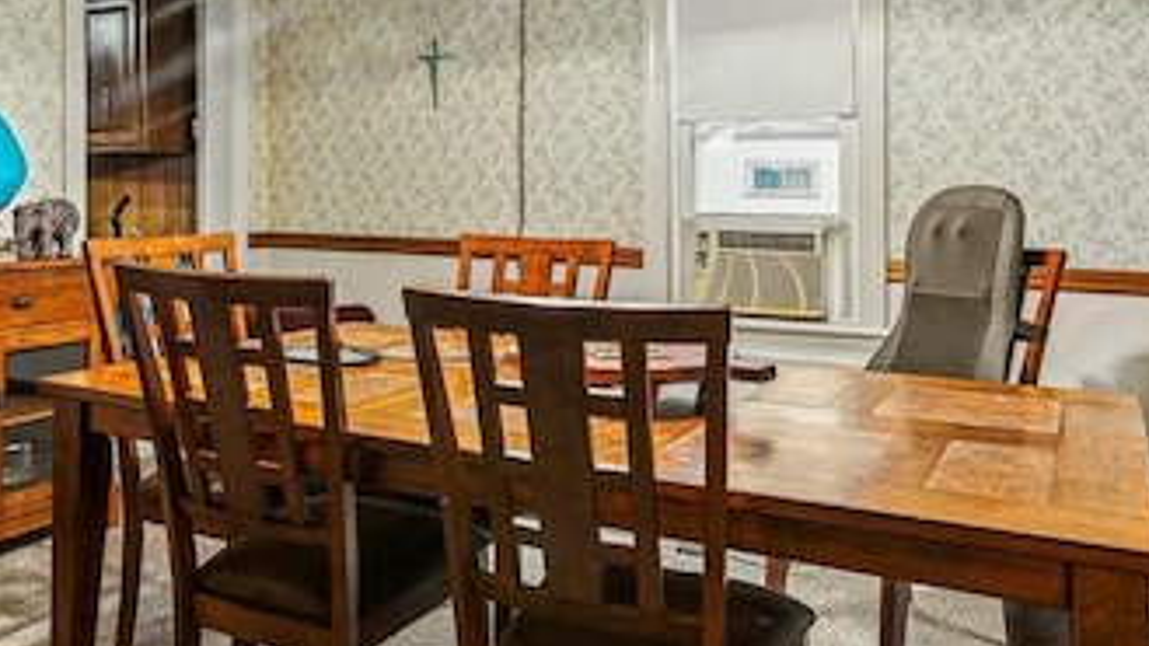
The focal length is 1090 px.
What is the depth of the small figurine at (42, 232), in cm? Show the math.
Endpoints: (12, 228), (82, 228)
Actual size ≈ 22.5 cm
Size in pixels = 82 - 12 = 70 px
Depth = focal length × actual size / size in pixels = 1090 × 22.5 / 70 = 350.4 cm
